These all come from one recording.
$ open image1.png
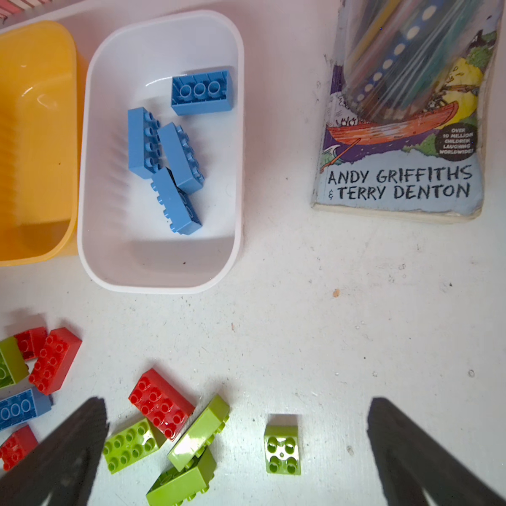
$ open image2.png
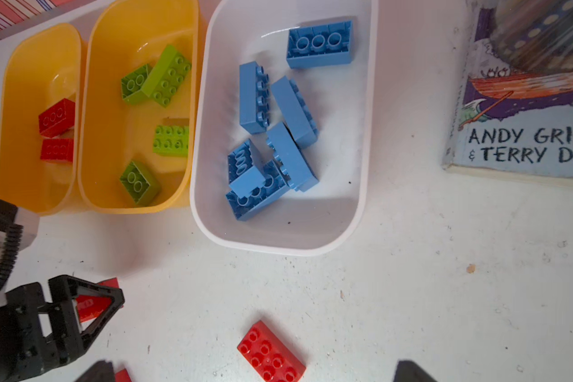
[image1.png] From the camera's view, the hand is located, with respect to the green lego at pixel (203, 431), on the right.
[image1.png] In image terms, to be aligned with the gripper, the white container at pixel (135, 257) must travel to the right.
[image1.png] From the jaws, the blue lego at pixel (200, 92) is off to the left as seen in the photo.
